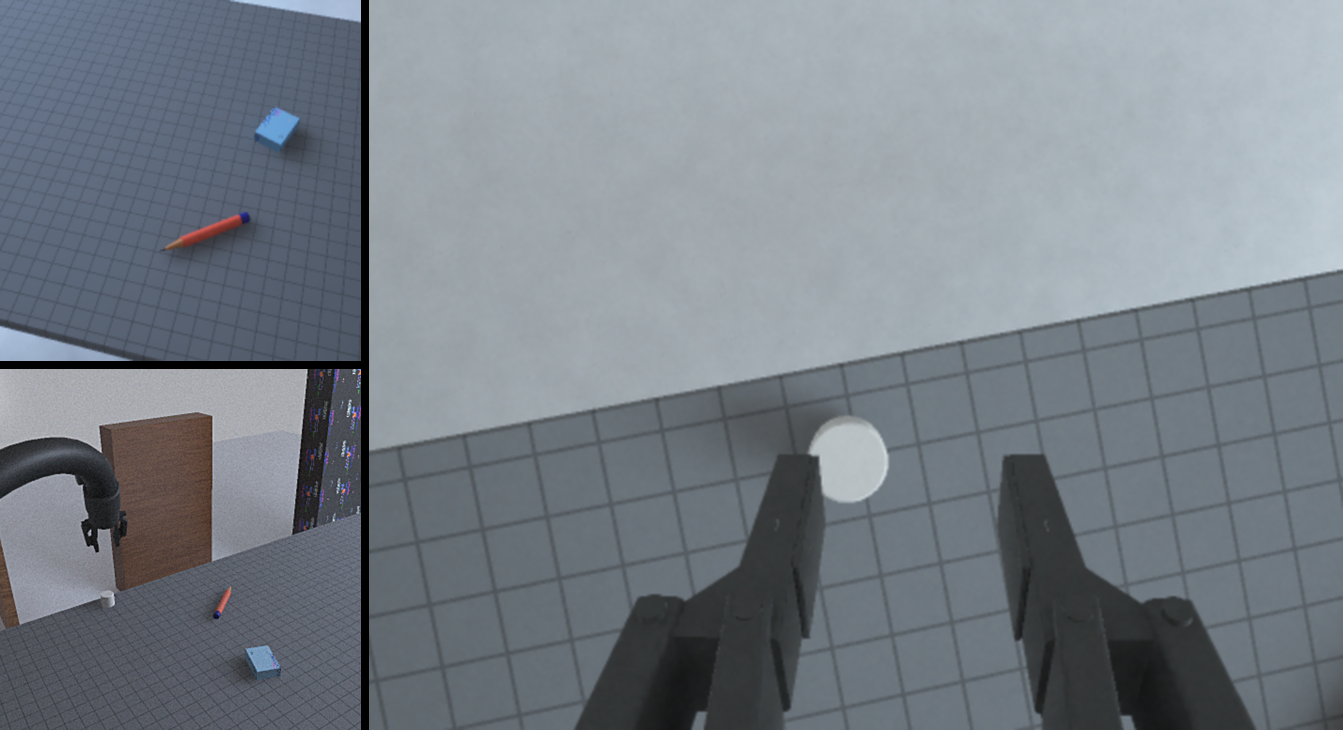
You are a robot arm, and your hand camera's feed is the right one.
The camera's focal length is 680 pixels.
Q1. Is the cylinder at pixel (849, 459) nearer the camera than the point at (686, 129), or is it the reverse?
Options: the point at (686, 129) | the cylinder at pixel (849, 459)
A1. the cylinder at pixel (849, 459)

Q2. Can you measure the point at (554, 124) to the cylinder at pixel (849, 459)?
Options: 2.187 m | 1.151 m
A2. 1.151 m

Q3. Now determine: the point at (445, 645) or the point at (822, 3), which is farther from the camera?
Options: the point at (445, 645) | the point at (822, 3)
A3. the point at (822, 3)

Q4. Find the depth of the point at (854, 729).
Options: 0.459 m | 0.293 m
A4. 0.293 m

